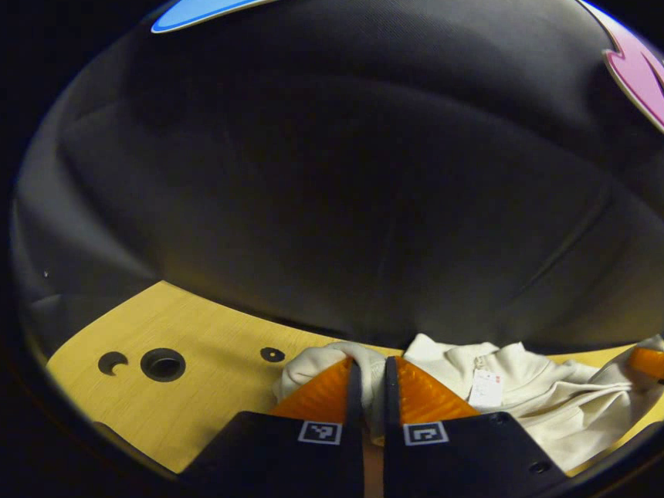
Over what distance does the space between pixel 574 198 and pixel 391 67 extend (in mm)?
148

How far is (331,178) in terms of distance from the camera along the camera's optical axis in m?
0.148

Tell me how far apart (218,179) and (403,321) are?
8.40 inches

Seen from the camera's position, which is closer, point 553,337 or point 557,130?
point 557,130

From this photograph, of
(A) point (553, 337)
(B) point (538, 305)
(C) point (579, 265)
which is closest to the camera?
(C) point (579, 265)

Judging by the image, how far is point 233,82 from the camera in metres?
0.120

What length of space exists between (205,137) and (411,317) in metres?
0.245

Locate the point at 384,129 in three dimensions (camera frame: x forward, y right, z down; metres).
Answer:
(0.120, 0.026, -0.075)

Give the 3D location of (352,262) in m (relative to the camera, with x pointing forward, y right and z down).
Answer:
(0.185, 0.015, 0.011)

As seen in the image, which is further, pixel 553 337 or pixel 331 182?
pixel 553 337

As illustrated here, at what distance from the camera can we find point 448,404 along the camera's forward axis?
0.248ft

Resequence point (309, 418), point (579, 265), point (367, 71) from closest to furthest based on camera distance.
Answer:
point (309, 418)
point (367, 71)
point (579, 265)

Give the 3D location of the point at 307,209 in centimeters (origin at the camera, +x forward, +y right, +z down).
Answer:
(16.7, -1.7, -3.0)

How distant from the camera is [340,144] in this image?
0.435ft

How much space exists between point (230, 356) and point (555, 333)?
14.30 inches

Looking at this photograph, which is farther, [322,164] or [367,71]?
[322,164]

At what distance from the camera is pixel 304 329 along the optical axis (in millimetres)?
281

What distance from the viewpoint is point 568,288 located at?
0.138 meters

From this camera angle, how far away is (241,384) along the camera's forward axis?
0.635 feet

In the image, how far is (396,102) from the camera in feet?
0.354

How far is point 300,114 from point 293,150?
0.086ft

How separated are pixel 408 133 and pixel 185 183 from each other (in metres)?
0.184

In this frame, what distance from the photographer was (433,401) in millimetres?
79
